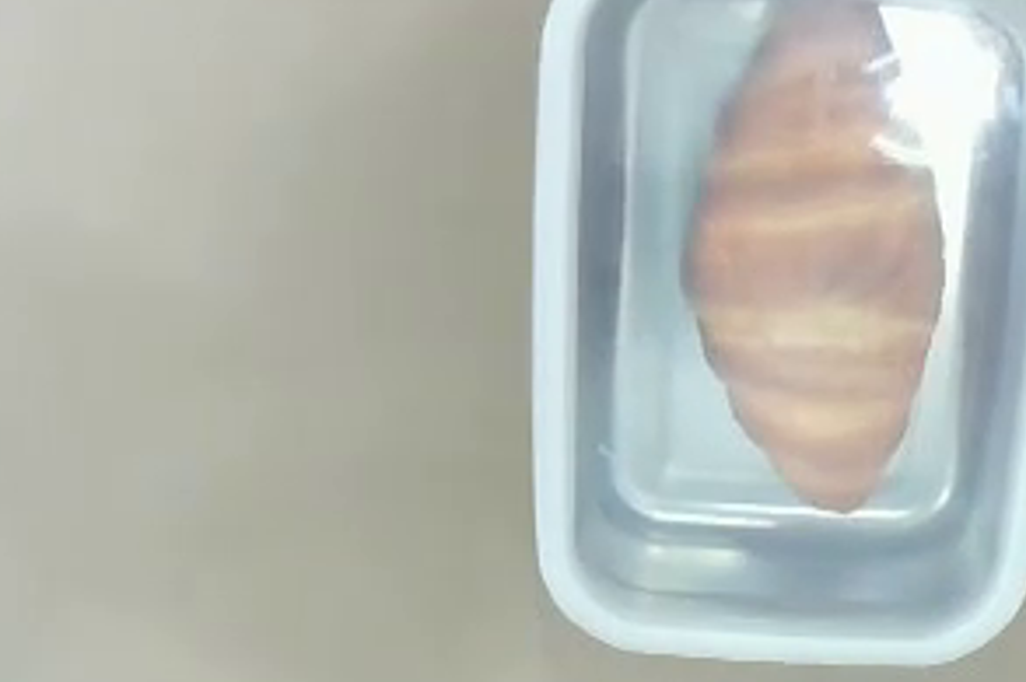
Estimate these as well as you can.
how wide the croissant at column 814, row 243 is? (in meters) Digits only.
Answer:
0.068
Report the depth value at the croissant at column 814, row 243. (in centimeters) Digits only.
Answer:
31.4
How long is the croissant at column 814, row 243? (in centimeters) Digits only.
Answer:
12.3
